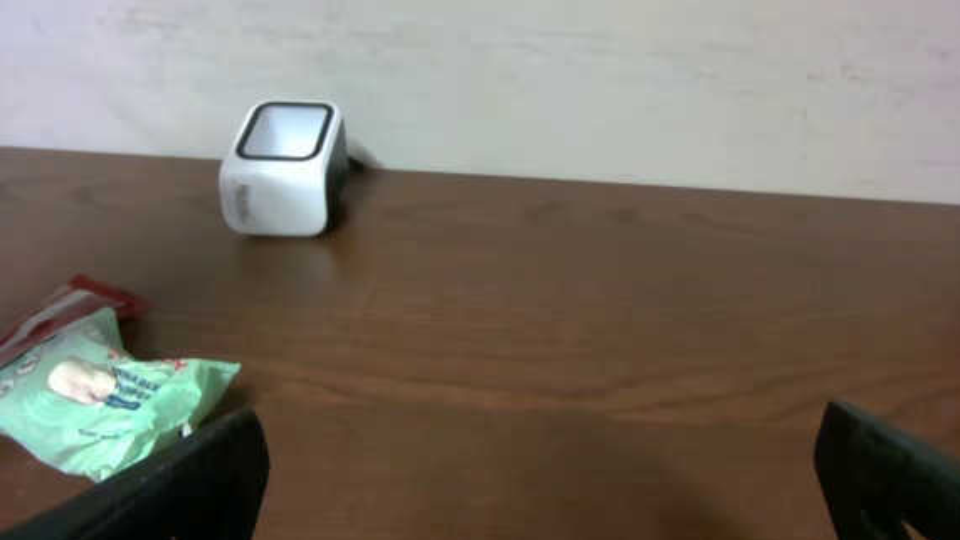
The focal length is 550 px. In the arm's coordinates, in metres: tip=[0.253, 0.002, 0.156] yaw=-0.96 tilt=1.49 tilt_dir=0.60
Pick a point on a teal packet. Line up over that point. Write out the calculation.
Teal packet: pixel (98, 406)
Where the gripper would land: below the picture
Gap right in the picture ≈ -0.202 m
Gap up in the picture ≈ 0.123 m
Picture right, in the arm's axes = (cos(yaw), sin(yaw)) = (cos(-0.96), sin(-0.96)) = (0.574, -0.819)
Picture up, in the arm's axes = (-sin(yaw), cos(yaw)) = (0.819, 0.574)
Move = gap right × picture right + gap up × picture up = -0.202 × (0.574, -0.819) + 0.123 × (0.819, 0.574) = (-0.015, 0.236) m
Goal = tip + move = (0.253, 0.002) + (-0.015, 0.236) = (0.238, 0.238) m
Distance to move = √((-0.015)² + 0.236²) = 0.236 m
Lined up already (within 0.02 m)? 0.236 ≥ 0.02, so no
